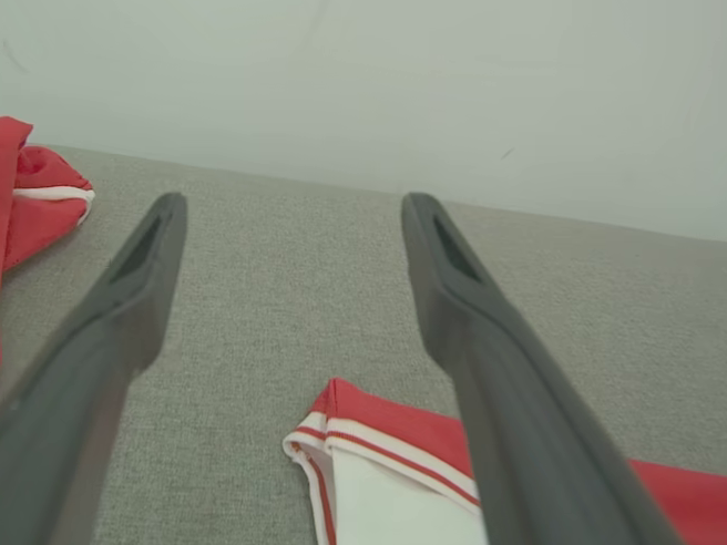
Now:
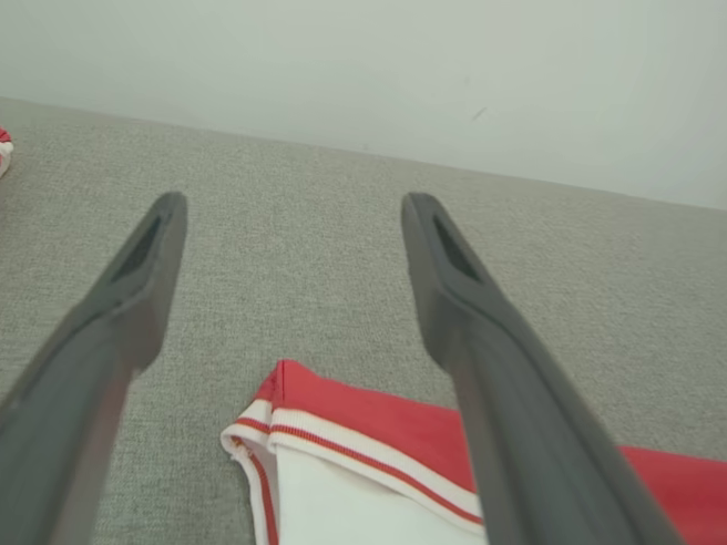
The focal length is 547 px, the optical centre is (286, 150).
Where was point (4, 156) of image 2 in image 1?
[88, 202]
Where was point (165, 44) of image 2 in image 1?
[214, 96]
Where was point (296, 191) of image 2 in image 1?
[338, 231]
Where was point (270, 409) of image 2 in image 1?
[325, 419]
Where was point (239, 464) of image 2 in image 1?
[300, 466]
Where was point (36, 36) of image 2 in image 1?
[99, 90]
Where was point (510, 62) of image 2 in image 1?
[537, 106]
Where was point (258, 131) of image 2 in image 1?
[299, 173]
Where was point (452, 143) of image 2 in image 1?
[484, 183]
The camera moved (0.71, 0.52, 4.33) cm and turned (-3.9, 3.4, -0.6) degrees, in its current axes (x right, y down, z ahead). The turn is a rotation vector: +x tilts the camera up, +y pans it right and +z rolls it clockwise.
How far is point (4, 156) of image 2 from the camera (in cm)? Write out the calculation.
Same point in image 1: (88, 202)
Lens distortion: small
Without the rotation = (88, 202) rotated by (3.9, -3.4, 0.6) degrees = (51, 163)
Disparity in x = 51 − 4 = 47 px
Pixels from centre = 51 − 286 = -235 px
Depth = (focal length × move right − pixels from centre × move ahead) / disparity = (547 × 0.71 − (-235) × 4.33) / 47 = (388.37 − (-1017.55)) / 47 = 1405.92 / 47 = 29.9 cm
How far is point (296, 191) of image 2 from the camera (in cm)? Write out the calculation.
Same point in image 1: (338, 231)
Lens distortion: small
Without the rotation = (338, 231) rotated by (3.9, -3.4, 0.6) degrees = (304, 193)
Disparity in x = 304 − 296 = 8 px, too small to triangulate
Estimated depth ≈ 36.2 cm
